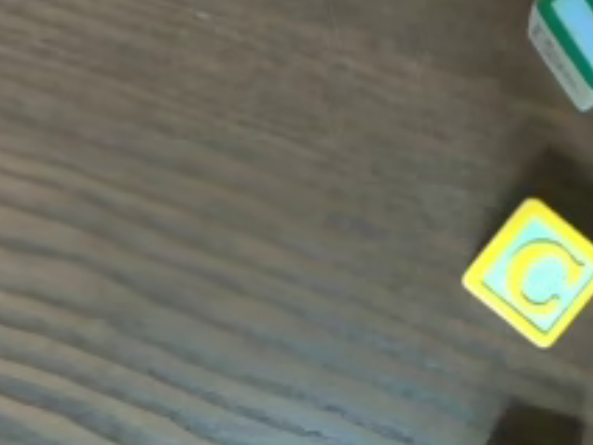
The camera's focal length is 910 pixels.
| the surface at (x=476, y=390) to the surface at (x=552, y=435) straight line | 2.6 cm |
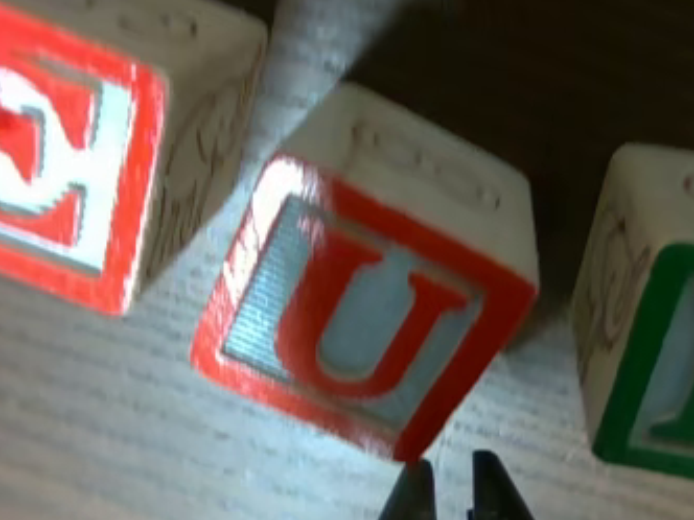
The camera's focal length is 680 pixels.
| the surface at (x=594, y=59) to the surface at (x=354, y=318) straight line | 4.6 cm |
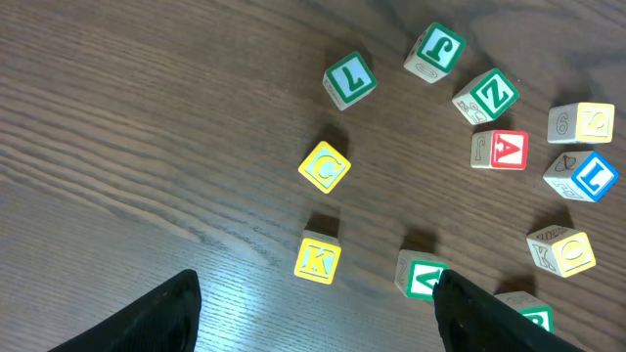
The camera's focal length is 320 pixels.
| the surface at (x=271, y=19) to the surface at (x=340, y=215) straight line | 17.6 cm |
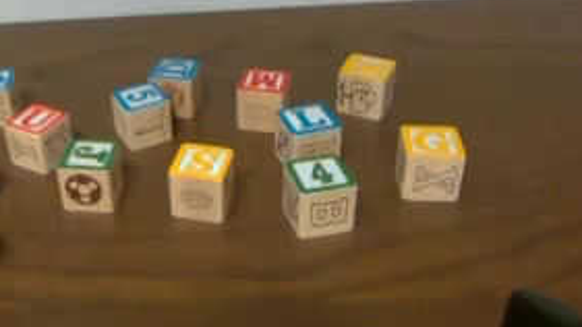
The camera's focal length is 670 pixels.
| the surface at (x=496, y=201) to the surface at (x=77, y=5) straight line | 39.0 cm |
